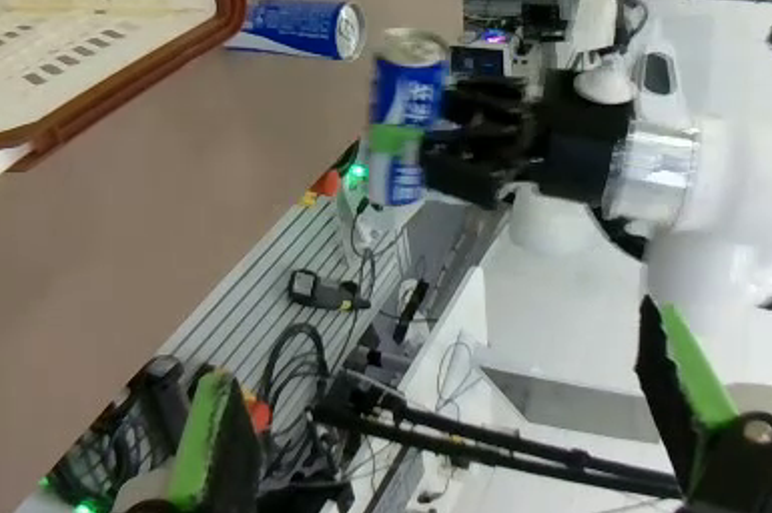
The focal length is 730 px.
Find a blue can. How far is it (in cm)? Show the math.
Location: (295, 29)
Opposite edges: (294, 54), (297, 0)
Size in pixels = sqrt((297 - 294)**2 + (54 - 0)**2) = 54 px
Physical size ~ 4.8 cm
Depth = focal length * physical size / size in pixels = 730 * 4.8 / 54 = 64.9 cm
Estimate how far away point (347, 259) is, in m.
1.244
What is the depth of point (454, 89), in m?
0.563
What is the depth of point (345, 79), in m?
0.890
